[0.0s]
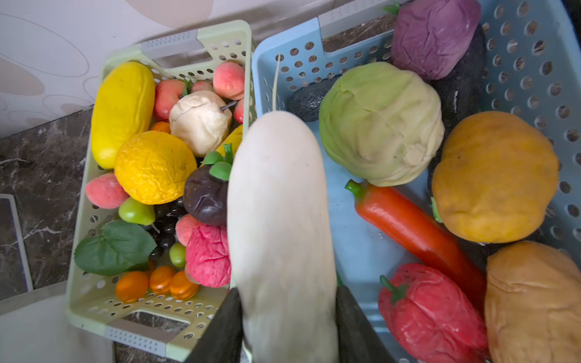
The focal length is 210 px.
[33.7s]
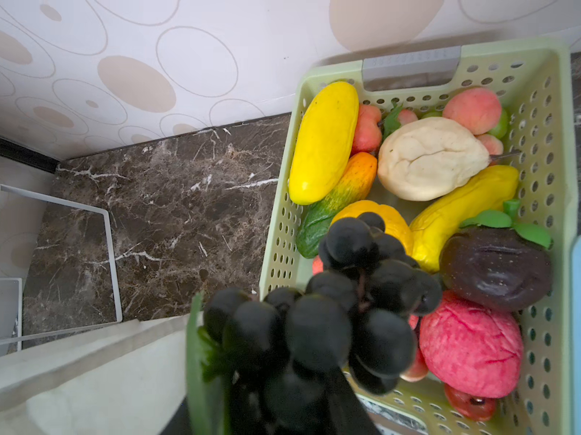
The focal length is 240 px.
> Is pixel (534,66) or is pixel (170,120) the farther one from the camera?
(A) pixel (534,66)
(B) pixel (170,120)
B
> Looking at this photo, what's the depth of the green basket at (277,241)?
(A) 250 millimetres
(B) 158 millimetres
A
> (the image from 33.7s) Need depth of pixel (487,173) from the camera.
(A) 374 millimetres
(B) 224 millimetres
B
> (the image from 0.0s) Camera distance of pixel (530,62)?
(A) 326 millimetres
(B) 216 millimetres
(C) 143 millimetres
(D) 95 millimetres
C
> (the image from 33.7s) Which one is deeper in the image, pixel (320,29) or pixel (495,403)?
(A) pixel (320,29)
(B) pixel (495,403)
A
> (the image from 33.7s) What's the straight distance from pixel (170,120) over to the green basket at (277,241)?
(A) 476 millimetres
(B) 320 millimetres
B
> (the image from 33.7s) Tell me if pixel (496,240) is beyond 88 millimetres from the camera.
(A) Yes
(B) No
A
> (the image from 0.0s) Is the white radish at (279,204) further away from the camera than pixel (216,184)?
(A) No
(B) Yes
A
